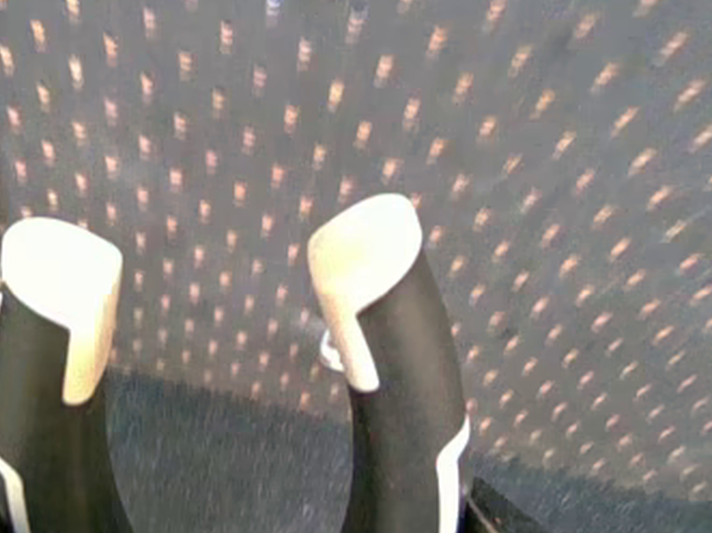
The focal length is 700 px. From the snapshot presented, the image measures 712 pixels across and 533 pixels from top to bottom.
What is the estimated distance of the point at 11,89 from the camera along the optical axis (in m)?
0.24

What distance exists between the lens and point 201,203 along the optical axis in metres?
0.28

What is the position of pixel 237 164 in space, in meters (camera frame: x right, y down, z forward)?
(-0.045, -0.039, 0.261)

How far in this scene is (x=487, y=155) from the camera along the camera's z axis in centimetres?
25.4

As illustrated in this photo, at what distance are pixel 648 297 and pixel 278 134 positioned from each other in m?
0.16

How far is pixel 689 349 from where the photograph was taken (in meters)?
0.32

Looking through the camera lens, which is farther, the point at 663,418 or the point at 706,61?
the point at 663,418

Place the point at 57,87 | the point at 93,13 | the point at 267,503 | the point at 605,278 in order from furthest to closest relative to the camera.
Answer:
the point at 267,503 → the point at 605,278 → the point at 57,87 → the point at 93,13

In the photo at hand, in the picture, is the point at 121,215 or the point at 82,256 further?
the point at 121,215

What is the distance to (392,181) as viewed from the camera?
26.3 cm

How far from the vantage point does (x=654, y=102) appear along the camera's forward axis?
237mm

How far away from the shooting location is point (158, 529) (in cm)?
32.0

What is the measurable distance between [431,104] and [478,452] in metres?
0.22

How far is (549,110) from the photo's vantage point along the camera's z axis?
24.0cm

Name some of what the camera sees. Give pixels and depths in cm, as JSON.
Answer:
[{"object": "pegboard", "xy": [620, 97], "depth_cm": 23.6}]

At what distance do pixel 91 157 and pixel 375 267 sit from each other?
216 millimetres

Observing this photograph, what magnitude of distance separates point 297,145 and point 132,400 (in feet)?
0.60

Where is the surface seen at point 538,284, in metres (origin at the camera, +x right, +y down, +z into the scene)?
(0.071, 0.007, 0.298)
